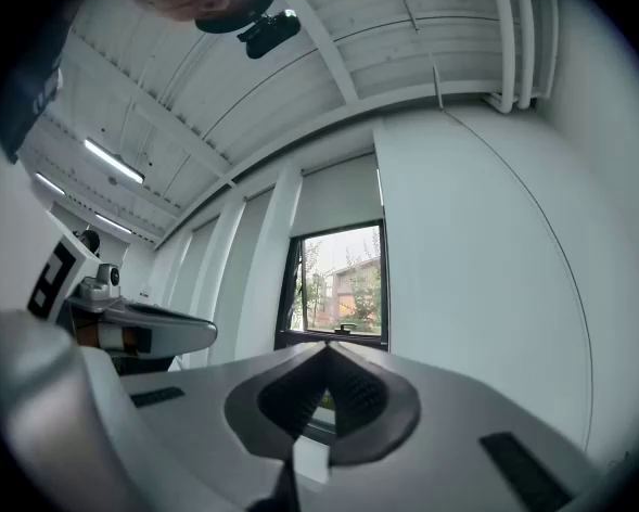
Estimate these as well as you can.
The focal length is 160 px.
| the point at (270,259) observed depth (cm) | 110 |
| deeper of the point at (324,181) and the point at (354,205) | point at (324,181) |
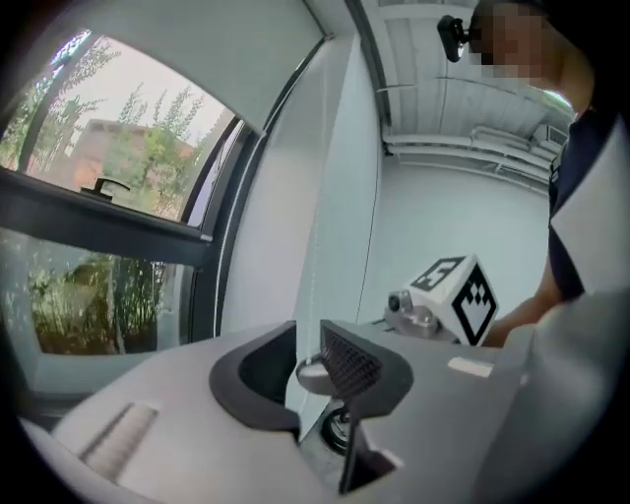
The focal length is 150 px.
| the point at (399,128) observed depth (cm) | 125 |
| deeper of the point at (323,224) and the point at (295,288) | point at (323,224) |
